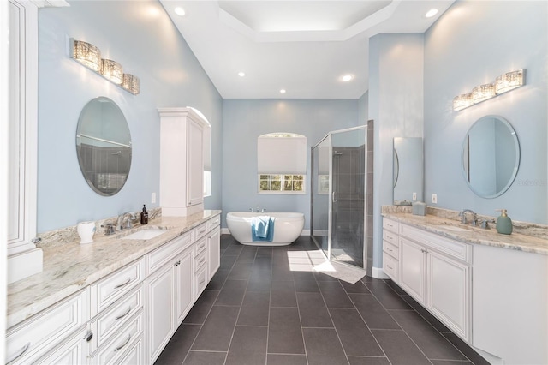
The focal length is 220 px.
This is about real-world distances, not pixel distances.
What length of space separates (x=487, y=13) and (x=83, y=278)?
370cm

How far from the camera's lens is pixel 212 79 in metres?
4.30

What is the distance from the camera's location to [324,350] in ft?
5.60

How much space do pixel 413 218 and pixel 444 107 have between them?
141cm

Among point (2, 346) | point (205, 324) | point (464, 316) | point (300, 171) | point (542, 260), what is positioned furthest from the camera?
point (300, 171)

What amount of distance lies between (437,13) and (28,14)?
3.80 meters

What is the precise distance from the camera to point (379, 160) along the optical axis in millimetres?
3037

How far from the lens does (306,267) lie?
11.0 feet

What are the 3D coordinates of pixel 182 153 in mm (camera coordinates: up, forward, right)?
(338, 2557, -1074)

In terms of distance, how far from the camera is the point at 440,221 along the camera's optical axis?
2352mm

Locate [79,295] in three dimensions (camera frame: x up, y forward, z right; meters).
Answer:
(-0.47, 0.90, -0.81)

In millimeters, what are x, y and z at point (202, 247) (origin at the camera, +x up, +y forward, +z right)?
(-702, 2357, -777)

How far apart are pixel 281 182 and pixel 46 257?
14.6 ft

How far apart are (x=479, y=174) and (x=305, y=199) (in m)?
3.38

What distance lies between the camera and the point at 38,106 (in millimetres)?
1215

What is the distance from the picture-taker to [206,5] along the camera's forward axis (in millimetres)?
2504

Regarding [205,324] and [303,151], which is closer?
[205,324]

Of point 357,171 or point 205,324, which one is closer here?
point 205,324

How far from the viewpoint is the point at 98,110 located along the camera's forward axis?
166cm

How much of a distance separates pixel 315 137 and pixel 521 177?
380 cm

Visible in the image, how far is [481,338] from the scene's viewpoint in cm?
154

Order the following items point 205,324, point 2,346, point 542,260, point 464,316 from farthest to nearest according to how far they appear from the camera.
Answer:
point 205,324 > point 464,316 > point 542,260 > point 2,346
